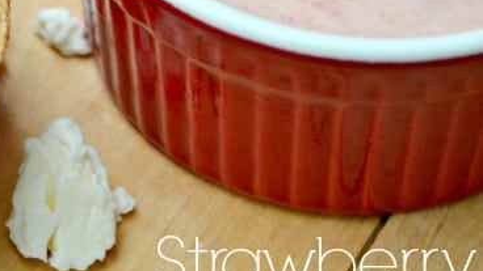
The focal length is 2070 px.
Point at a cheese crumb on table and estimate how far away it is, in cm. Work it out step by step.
Position in the image: (64, 200)
Edge pixels: (57, 119), (72, 269)
Size in the image = √((72 - 57)² + (269 - 119)²) = 151 px
Real size ≈ 2.5 cm
Distance = focal length × real size / size in the image = 2070 × 2.5 / 151 = 34.3 cm
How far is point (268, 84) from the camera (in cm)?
32.5
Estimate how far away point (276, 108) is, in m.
0.331
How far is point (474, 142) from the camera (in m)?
0.336
